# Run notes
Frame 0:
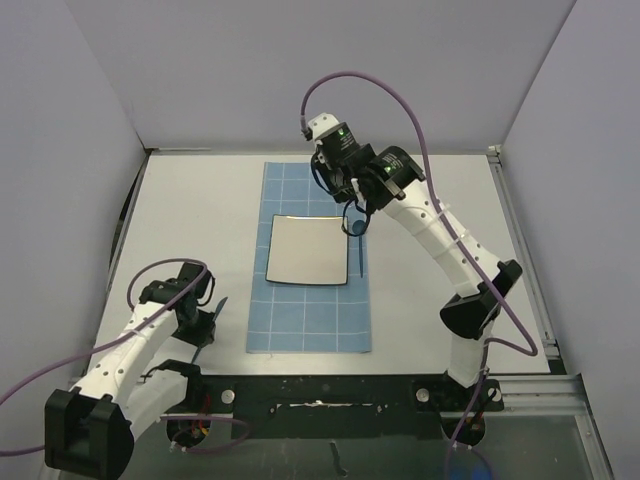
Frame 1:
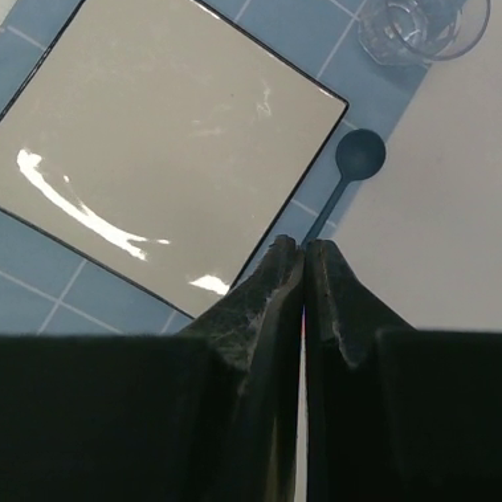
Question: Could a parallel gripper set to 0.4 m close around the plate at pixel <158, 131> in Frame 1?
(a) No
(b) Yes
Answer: b

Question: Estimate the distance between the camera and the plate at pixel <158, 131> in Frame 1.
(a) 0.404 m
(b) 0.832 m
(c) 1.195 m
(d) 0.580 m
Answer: a

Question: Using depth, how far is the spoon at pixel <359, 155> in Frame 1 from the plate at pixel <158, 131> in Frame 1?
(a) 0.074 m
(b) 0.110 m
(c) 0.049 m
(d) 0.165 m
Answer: d

